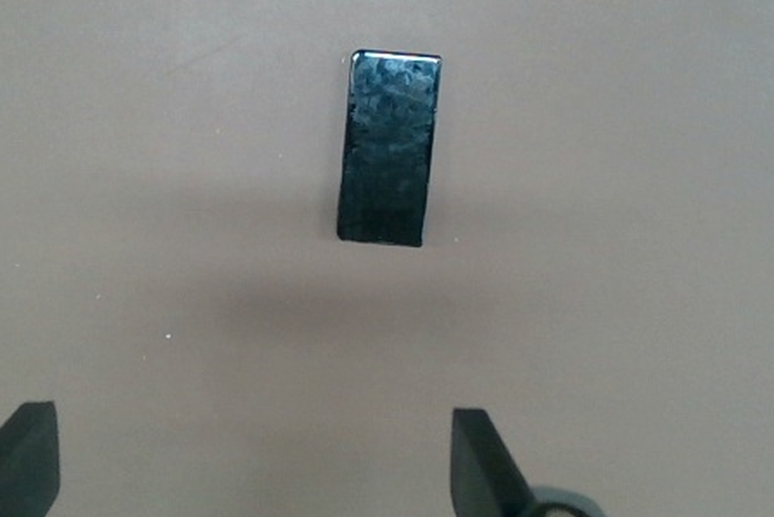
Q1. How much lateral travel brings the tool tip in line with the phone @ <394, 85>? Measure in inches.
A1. 3.4 inches right.

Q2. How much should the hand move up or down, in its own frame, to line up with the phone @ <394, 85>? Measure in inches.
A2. 3.6 inches up.

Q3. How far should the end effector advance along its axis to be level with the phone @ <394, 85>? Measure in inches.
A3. 15.3 inches.

